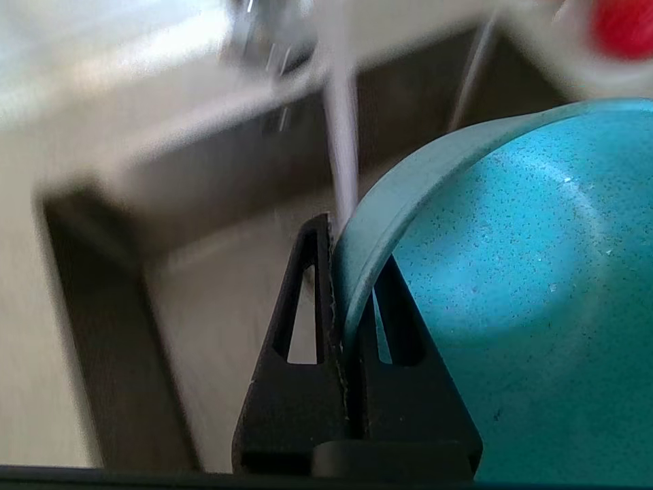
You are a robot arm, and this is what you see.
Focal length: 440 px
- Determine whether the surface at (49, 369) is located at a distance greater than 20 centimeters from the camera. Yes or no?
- yes
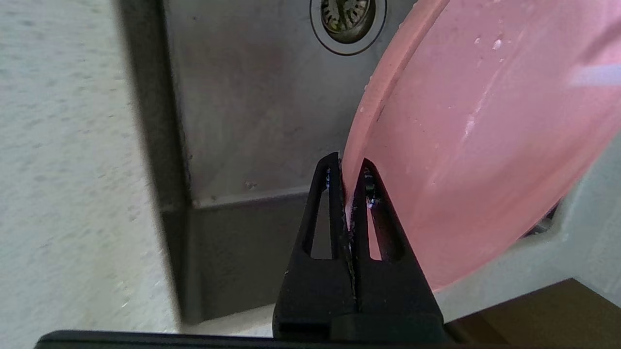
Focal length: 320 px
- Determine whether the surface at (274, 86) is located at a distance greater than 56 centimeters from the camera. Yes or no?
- no
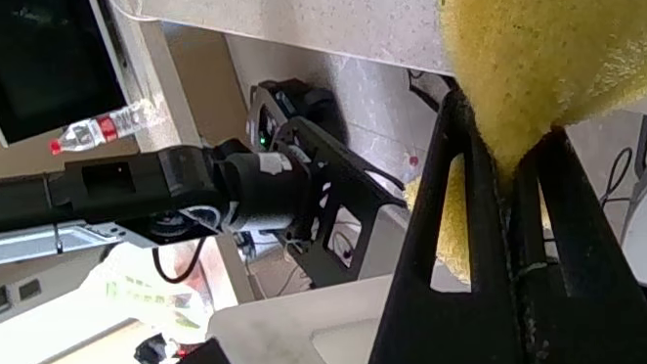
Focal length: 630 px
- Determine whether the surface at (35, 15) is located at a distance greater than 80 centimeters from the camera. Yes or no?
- yes
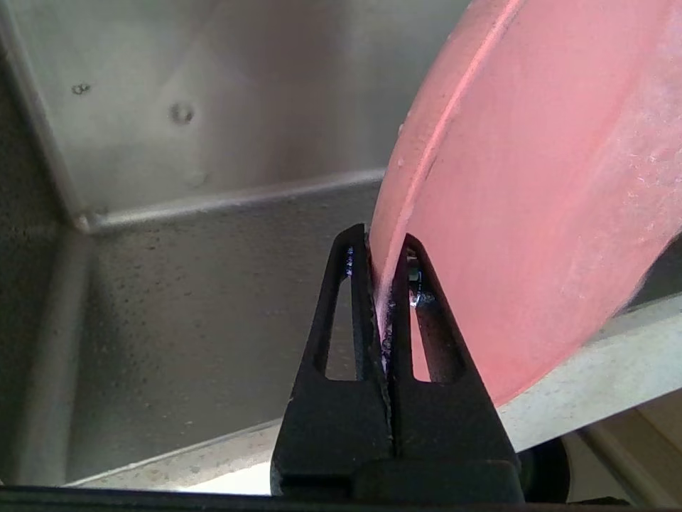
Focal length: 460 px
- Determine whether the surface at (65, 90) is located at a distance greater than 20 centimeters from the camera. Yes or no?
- yes
